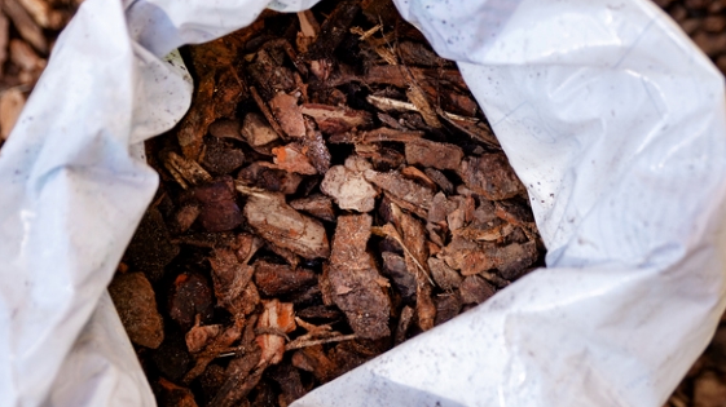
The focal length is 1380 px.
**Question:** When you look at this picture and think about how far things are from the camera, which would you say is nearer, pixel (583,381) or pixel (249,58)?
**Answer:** Pixel (583,381).

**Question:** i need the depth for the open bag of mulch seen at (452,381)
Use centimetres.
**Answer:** 60 centimetres.

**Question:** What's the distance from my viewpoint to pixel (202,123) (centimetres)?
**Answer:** 67 centimetres.

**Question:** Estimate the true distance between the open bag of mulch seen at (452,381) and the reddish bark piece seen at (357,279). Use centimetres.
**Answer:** 9 centimetres.

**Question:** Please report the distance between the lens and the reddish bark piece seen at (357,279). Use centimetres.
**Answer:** 67 centimetres.

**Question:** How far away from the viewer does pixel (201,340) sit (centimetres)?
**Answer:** 67 centimetres.

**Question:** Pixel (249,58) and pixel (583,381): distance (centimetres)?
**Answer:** 24 centimetres.

